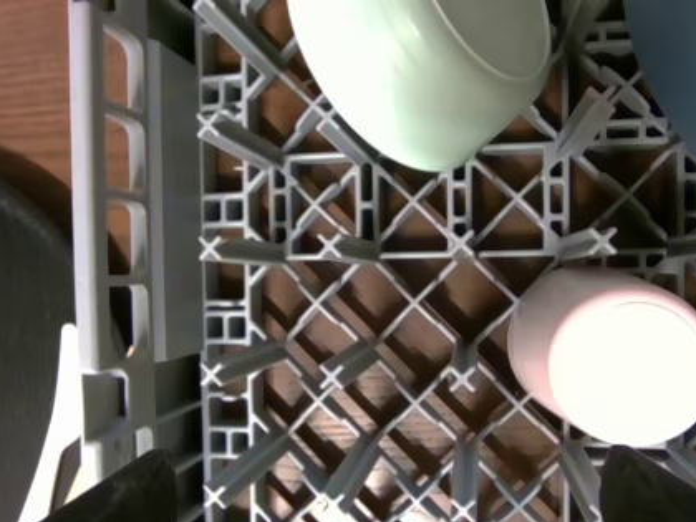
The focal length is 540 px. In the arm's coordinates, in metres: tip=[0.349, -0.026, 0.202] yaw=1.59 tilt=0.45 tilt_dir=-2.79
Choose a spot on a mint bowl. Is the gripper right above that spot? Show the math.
Mint bowl: pixel (420, 75)
Going straight down, the gripper lands at: (448, 357)
Gap right in the picture ≈ -0.005 m
Gap up in the picture ≈ 0.112 m
Picture right, in the arm's axes = (cos(yaw), sin(yaw)) = (cos(1.59), sin(1.59)) = (-0.019, 1.000)
Picture up, in the arm's axes = (-sin(yaw), cos(yaw)) = (-1.000, -0.019)
Move = gap right × picture right + gap up × picture up = -0.005 × (-0.019, 1.000) + 0.112 × (-1.000, -0.019) = (-0.112, -0.007) m
New position = tip + move = (0.349, -0.026) + (-0.112, -0.007) = (0.237, -0.033) m
Length of the move = √((-0.112)² + (-0.007)²) = 0.112 m
Lined up (within 0.02 m)? 0.112 ≥ 0.02, so no
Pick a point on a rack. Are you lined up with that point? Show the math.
Rack: pixel (136, 249)
Going straight down, the gripper lands at: (448, 357)
Gap right in the picture ≈ -0.152 m
Gap up in the picture ≈ 0.057 m
Picture right, in the arm's axes = (cos(yaw), sin(yaw)) = (cos(1.59), sin(1.59)) = (-0.019, 1.000)
Picture up, in the arm's axes = (-sin(yaw), cos(yaw)) = (-1.000, -0.019)
Move = gap right × picture right + gap up × picture up = -0.152 × (-0.019, 1.000) + 0.057 × (-1.000, -0.019) = (-0.054, -0.153) m
New position = tip + move = (0.349, -0.026) + (-0.054, -0.153) = (0.295, -0.179) m
Length of the move = √((-0.054)² + (-0.153)²) = 0.162 m
Lined up (within 0.02 m)? 0.162 ≥ 0.02, so no
